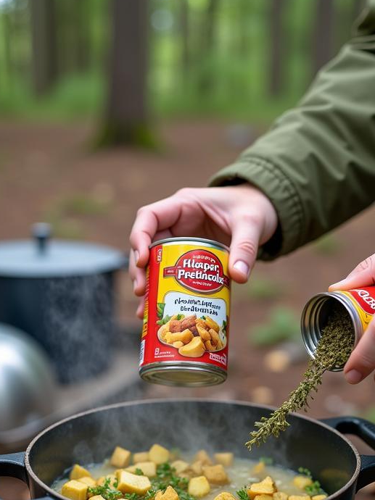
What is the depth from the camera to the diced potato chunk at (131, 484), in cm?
69.2
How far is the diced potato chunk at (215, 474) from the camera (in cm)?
73.9
